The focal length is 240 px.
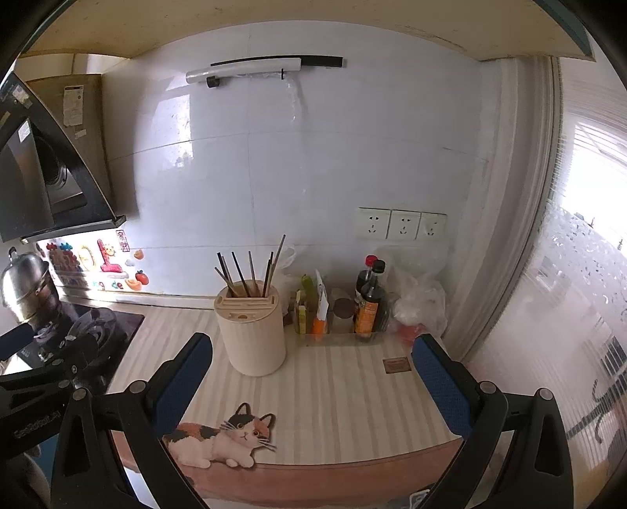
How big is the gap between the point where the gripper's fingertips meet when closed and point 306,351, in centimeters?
53.3

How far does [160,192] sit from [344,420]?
0.722 meters

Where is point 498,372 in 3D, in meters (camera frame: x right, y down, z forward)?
(0.550, 0.320, 0.507)

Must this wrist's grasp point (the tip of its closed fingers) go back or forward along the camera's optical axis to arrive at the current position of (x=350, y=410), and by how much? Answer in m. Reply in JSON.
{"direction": "forward", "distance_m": 0.349}

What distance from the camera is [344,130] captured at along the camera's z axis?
478 millimetres

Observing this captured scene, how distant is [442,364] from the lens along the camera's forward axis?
0.082 metres

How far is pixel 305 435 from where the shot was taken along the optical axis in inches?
16.65

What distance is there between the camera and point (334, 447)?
1.312 feet

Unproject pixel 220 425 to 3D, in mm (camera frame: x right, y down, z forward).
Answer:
(-205, 356, 421)

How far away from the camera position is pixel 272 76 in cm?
40.0

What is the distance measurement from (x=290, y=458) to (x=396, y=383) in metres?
0.318

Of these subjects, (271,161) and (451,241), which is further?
(451,241)

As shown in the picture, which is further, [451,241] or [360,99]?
[451,241]

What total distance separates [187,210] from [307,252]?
34.4 centimetres

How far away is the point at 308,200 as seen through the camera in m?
0.569

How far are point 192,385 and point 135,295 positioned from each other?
87.9 centimetres

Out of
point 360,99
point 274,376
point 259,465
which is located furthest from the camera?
point 274,376

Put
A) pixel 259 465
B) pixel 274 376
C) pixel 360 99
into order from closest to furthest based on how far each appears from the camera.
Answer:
1. pixel 259 465
2. pixel 360 99
3. pixel 274 376

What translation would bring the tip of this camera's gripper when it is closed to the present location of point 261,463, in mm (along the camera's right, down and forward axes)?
(-106, 365, 229)

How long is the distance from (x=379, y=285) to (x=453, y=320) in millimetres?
292

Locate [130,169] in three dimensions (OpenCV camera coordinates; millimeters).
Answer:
(-495, -260, 479)

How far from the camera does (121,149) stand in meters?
0.441

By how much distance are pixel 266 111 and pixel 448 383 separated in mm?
554

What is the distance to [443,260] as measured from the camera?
0.643m

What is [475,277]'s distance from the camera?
54.7 cm

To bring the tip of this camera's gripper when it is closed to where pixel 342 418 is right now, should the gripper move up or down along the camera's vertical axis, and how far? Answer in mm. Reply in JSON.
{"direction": "down", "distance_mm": 307}
